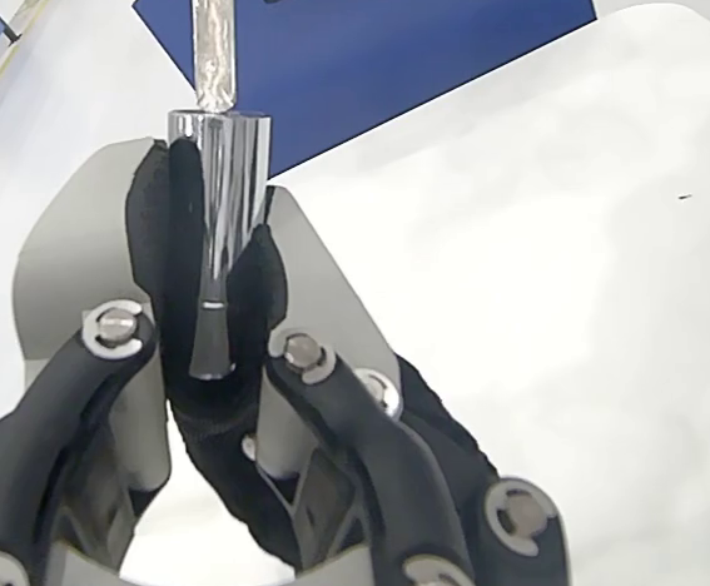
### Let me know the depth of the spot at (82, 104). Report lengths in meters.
2.841 meters

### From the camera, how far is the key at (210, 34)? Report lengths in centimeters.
10.4 centimeters

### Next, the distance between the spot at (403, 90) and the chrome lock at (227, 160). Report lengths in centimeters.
57.7 centimeters

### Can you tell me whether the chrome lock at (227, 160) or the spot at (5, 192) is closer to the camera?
The chrome lock at (227, 160)

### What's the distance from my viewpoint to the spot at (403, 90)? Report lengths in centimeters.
64.6 centimeters

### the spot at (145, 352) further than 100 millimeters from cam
No

